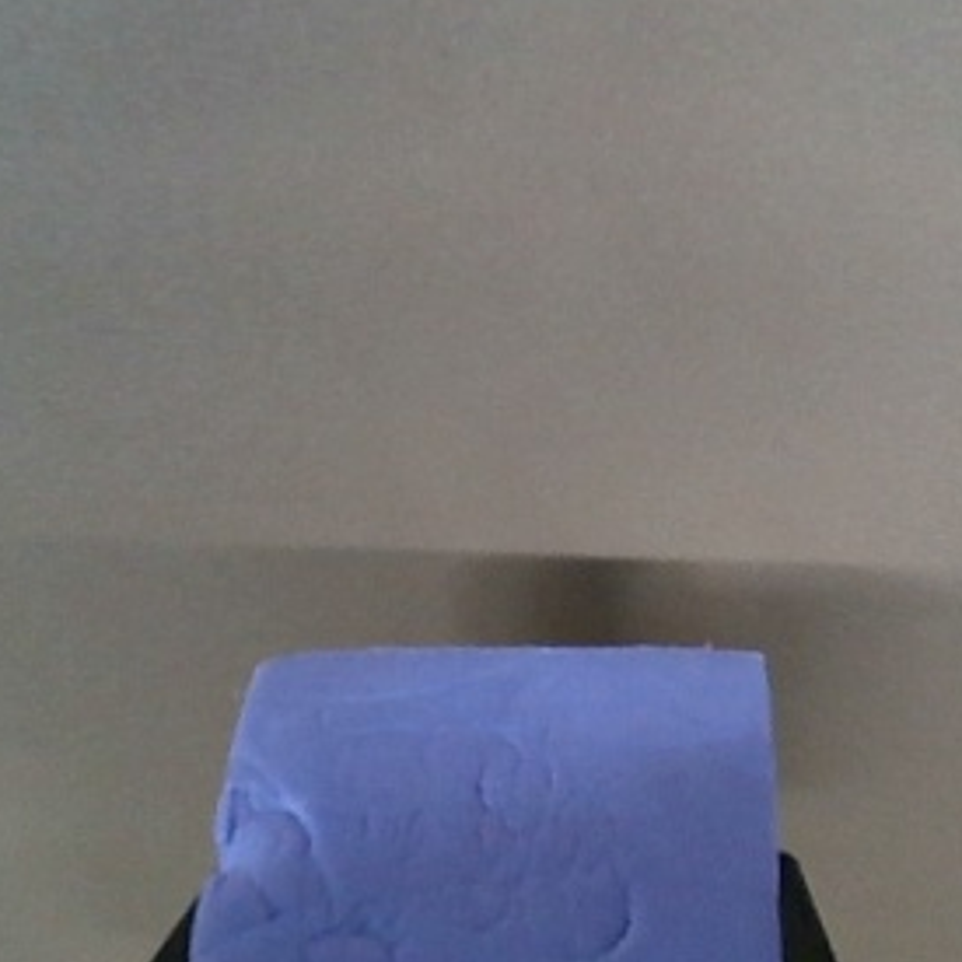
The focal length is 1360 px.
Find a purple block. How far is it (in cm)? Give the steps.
Pixel: (487, 925)
Edge pixels: (198, 914), (775, 906)
Size in pixels = sqrt((775 - 198)^2 + (914 - 906)^2) = 577 px
Physical size: about 5.3 cm
Distance from the camera = focal length * physical size / size in pixels = 1360 * 5.3 / 577 = 12.5 cm
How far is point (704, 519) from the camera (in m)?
0.18
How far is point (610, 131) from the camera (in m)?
0.16
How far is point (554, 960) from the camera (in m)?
0.12
